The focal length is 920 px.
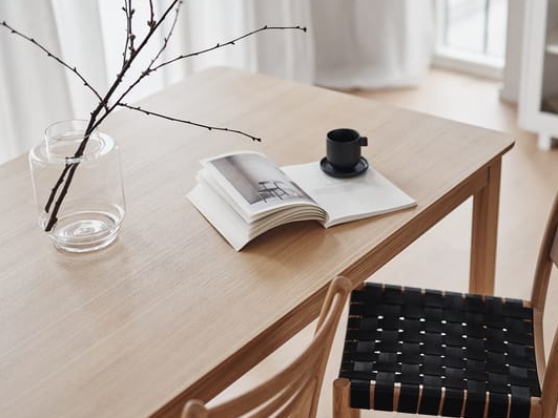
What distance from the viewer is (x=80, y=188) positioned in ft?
5.80

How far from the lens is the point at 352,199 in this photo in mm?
1886

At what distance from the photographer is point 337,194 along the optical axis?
6.24 ft

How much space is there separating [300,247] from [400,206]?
0.24m

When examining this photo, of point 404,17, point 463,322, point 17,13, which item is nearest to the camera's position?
point 463,322

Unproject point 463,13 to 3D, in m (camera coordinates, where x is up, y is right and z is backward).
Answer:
(0.93, 0.88, -4.37)

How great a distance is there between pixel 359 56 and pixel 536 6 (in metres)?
1.07

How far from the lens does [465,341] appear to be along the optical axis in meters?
1.89

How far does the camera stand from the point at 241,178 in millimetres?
1875

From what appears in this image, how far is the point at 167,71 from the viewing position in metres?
3.56

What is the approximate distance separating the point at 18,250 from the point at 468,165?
96 centimetres

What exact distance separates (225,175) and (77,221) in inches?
12.2

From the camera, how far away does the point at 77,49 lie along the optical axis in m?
3.18

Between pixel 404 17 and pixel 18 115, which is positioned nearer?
pixel 18 115

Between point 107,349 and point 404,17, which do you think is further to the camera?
point 404,17

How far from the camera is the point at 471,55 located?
14.3 ft

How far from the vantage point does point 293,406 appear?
1.46 metres

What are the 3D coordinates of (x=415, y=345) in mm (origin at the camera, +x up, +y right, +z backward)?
(-277, 278, -1878)

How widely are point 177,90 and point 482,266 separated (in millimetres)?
905

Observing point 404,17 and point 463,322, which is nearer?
point 463,322

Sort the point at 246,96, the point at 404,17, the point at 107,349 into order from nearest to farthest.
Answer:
1. the point at 107,349
2. the point at 246,96
3. the point at 404,17

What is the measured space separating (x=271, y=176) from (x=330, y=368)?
81cm

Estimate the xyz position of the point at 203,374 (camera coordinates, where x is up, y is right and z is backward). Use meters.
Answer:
(-0.26, -0.12, -1.43)
